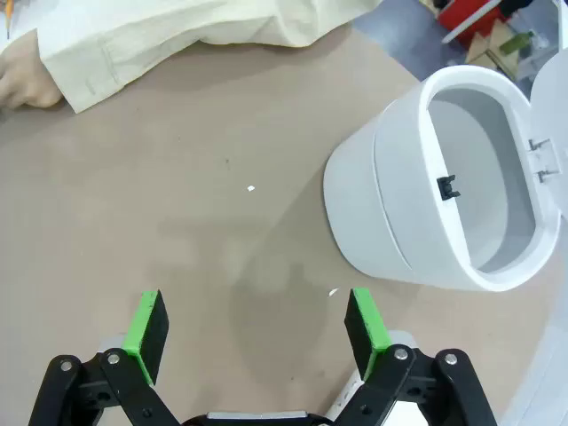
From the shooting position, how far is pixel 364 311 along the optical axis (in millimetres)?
125

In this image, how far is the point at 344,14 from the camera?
273 millimetres

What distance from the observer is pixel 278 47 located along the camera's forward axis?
0.892 ft

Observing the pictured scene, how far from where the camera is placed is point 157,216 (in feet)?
0.770

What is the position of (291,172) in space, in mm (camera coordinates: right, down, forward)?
(6, -39, 264)

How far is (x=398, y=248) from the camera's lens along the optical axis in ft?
0.615

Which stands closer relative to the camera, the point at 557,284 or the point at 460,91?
the point at 460,91

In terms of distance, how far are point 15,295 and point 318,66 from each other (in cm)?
34.2

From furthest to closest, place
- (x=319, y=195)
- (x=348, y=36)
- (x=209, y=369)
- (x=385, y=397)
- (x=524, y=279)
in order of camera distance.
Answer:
(x=348, y=36), (x=319, y=195), (x=209, y=369), (x=524, y=279), (x=385, y=397)

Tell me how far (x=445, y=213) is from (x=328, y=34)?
23.7cm

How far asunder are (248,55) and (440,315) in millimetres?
311

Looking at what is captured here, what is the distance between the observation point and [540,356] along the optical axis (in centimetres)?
33.6

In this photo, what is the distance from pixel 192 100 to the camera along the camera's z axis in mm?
248

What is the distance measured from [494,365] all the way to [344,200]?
298 millimetres

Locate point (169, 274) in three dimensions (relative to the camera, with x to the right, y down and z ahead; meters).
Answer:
(-0.087, 0.042, 0.233)

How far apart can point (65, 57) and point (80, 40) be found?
0.056 ft

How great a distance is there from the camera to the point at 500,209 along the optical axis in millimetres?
212

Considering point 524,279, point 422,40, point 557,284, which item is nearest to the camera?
point 524,279

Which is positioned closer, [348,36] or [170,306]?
[170,306]

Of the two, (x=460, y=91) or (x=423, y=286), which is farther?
(x=423, y=286)

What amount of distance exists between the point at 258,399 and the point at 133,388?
0.191 m

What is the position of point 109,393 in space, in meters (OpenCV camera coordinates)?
(-0.059, 0.059, 0.087)

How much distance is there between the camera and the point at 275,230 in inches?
10.08
